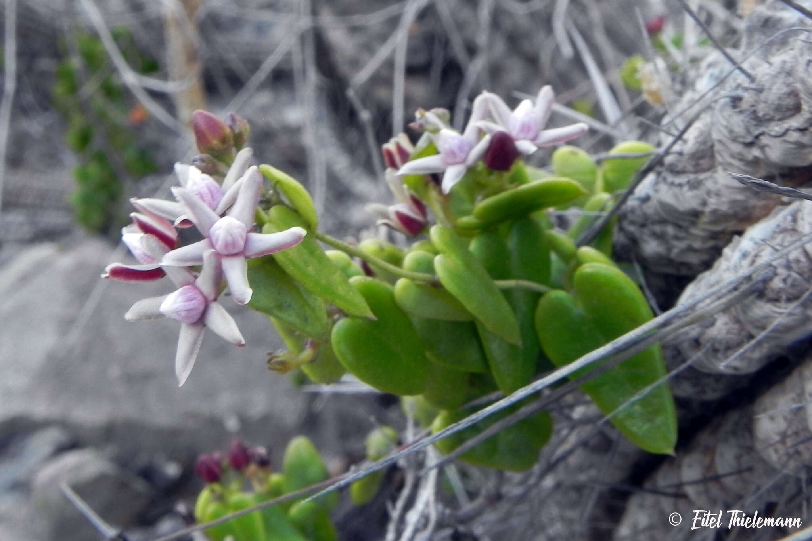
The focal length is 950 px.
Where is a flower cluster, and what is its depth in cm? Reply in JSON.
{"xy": [207, 253], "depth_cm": 9.2}
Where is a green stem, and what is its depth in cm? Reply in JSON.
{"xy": [374, 260], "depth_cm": 10.6}
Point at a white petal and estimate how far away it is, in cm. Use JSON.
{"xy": [188, 349], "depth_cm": 9.3}
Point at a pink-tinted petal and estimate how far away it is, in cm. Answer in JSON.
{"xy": [273, 242], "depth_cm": 9.1}
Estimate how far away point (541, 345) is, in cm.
11.4
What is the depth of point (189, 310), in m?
0.09
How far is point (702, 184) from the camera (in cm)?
11.3
